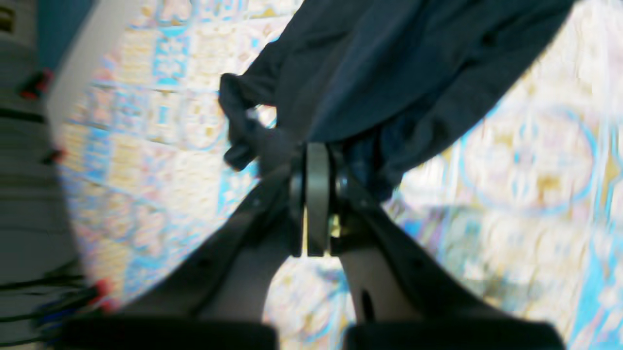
What is the depth value of the spot at (x=127, y=124)? Round it. -> 45 centimeters.
Work out how far the spot at (x=136, y=61) is from the spot at (x=209, y=124). Round it. -> 23 centimeters.
Which of these two is further from the camera: the spot at (x=159, y=186), the spot at (x=584, y=31)? -> The spot at (x=159, y=186).
What's the range from the camera to the spot at (x=566, y=131)? Round it. -> 19 centimeters.
Now determine: the spot at (x=209, y=124) or the spot at (x=561, y=299), which is farther from the camera? -> The spot at (x=209, y=124).
What's the distance from my viewpoint to the spot at (x=136, y=61)? Round it. -> 45 centimeters.
